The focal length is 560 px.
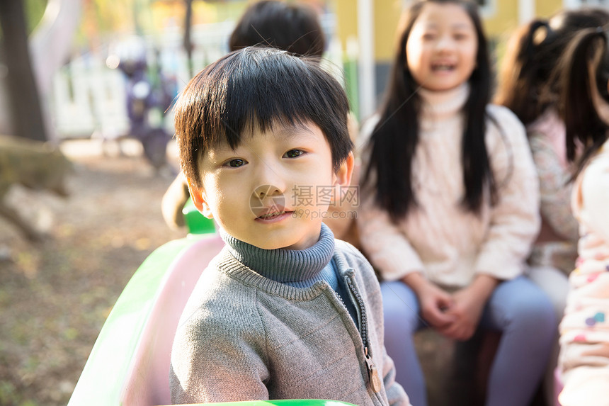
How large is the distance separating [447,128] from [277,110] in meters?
0.79

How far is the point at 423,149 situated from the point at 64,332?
1572 mm

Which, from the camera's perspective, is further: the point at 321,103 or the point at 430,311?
the point at 430,311

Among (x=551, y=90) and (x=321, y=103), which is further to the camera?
(x=551, y=90)

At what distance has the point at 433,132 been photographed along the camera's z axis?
130cm

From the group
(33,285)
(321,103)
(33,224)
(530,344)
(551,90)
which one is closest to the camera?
(321,103)

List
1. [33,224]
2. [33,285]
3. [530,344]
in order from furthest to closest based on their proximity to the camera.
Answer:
[33,224] > [33,285] > [530,344]

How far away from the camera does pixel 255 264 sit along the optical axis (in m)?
0.66

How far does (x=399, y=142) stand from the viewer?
4.10ft

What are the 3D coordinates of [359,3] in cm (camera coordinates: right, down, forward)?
(55, -199, 560)

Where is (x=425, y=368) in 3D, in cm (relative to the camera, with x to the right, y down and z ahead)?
(30, 41, 139)

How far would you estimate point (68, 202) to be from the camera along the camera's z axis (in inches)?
145

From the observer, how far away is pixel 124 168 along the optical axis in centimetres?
466

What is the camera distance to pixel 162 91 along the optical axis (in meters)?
4.55

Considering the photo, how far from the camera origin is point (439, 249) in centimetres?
124

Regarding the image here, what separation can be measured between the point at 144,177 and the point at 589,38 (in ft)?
12.2

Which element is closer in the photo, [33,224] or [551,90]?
[551,90]

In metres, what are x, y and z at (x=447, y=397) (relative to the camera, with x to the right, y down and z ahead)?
(0.34, 0.47, 1.35)

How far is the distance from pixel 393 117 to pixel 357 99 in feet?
14.3

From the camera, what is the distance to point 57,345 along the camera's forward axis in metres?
2.03

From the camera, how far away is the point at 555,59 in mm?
1408

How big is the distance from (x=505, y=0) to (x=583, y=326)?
199 inches

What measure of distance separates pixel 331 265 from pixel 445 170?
2.06 feet
